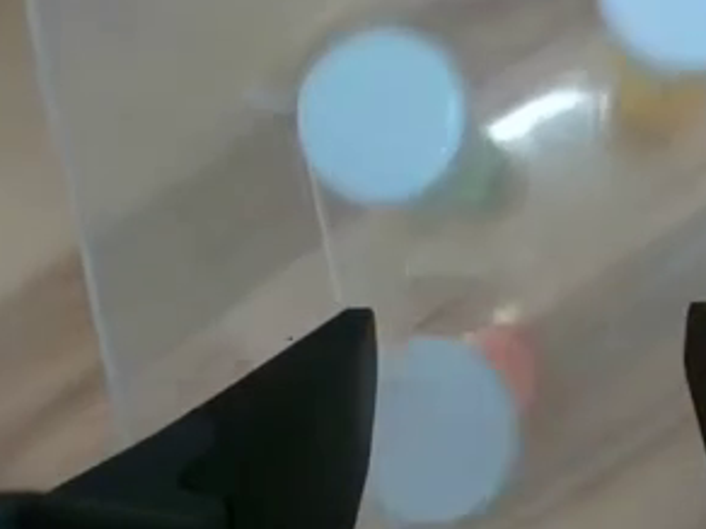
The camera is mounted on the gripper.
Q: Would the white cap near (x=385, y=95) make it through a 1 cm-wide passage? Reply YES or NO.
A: NO
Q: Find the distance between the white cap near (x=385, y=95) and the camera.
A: That's 0.114 m.
